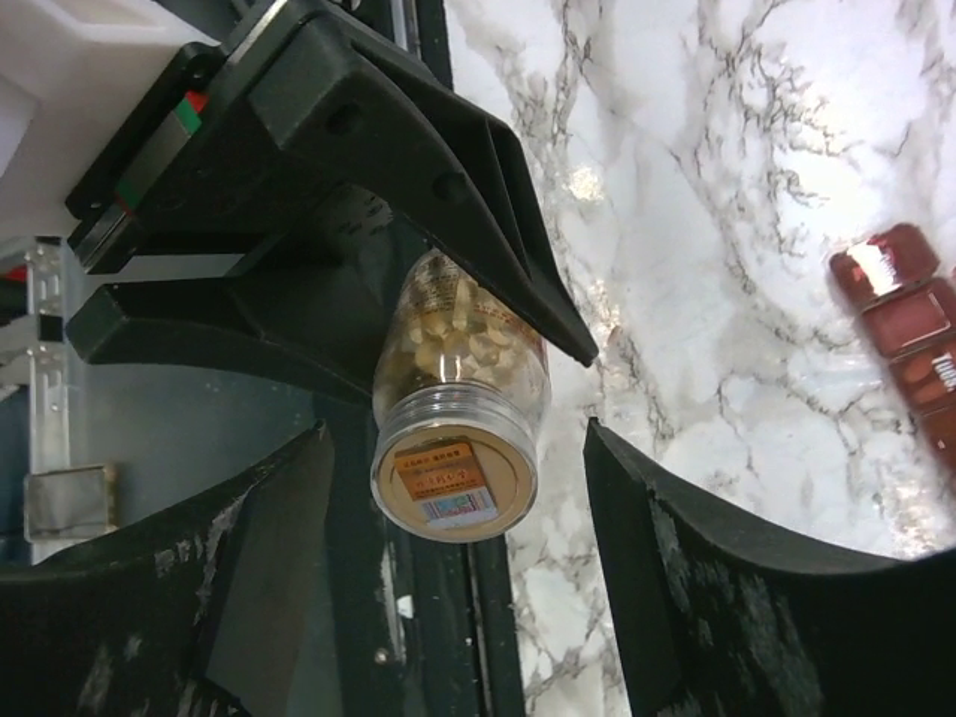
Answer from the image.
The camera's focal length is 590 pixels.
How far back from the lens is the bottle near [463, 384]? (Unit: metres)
approximately 0.139 meters
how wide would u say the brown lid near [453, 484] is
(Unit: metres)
approximately 0.038 meters
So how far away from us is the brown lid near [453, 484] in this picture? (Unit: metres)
approximately 0.137 meters
